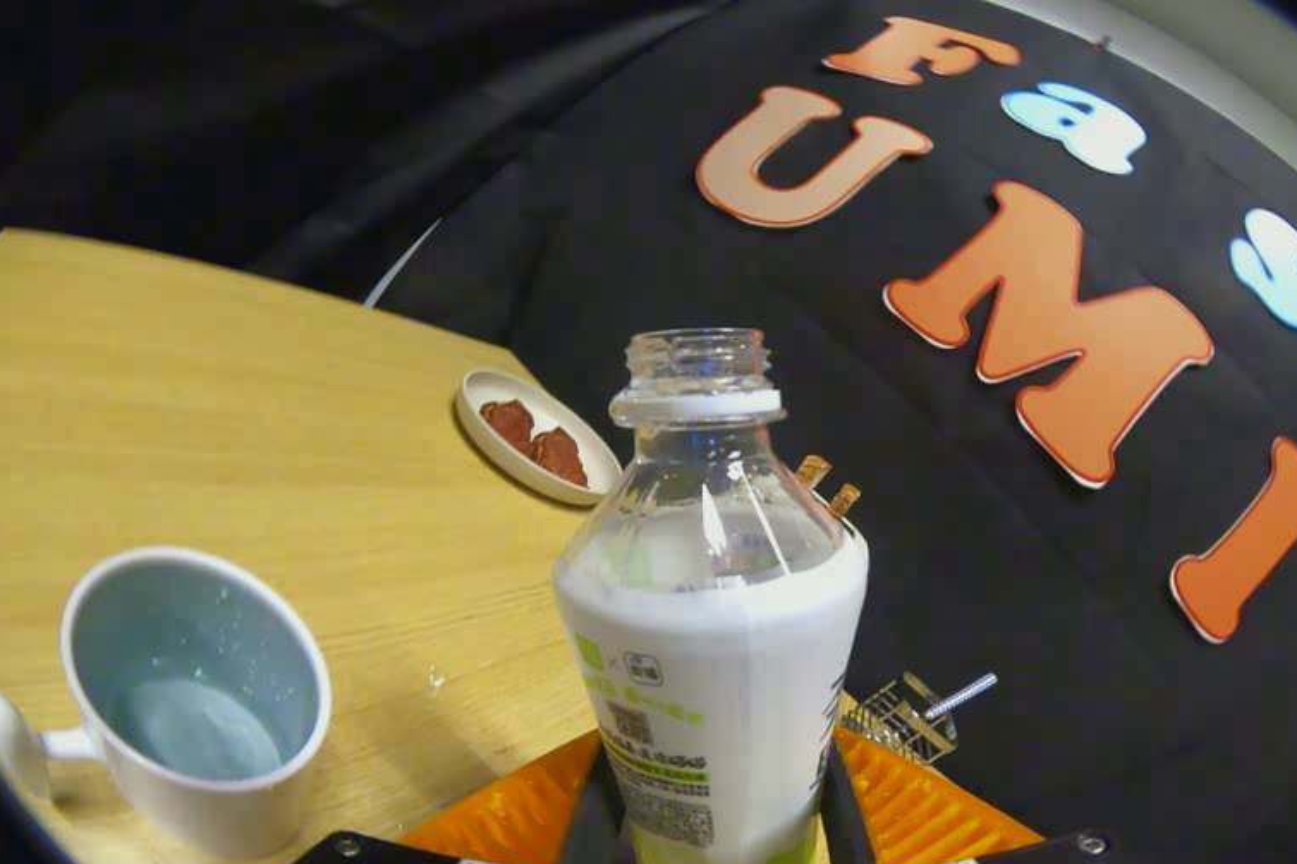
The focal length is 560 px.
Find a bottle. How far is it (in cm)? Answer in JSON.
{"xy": [706, 578], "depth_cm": 8.5}
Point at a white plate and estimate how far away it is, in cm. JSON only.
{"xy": [485, 383], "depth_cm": 51.4}
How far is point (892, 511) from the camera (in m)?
0.59
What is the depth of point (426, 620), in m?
0.25
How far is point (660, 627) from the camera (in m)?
0.08
